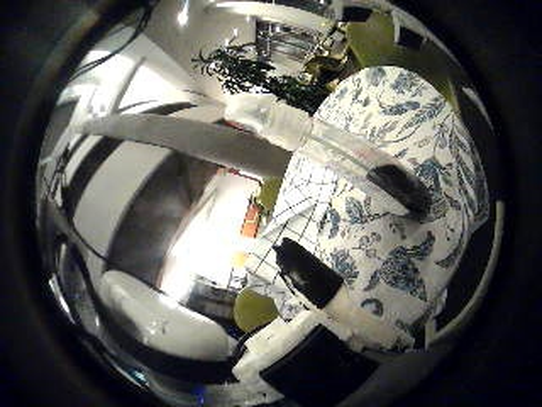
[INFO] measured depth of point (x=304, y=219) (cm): 38
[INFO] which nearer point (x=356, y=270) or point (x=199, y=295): point (x=356, y=270)
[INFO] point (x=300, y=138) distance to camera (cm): 8
